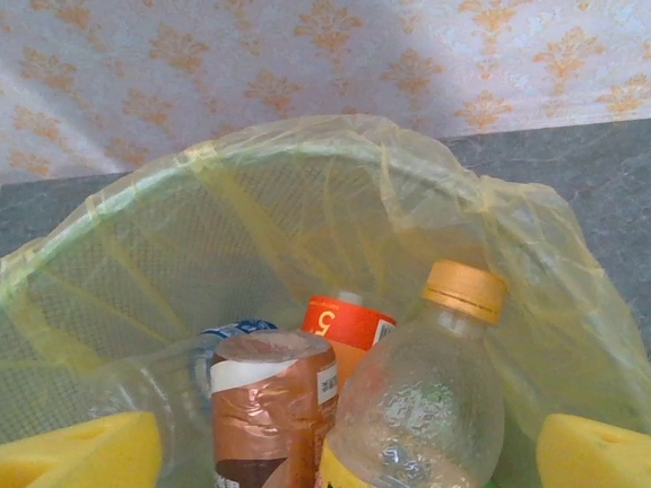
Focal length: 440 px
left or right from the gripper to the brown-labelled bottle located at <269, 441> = left
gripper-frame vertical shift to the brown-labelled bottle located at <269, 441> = 73 mm down
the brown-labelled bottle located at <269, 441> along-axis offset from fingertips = 65 mm
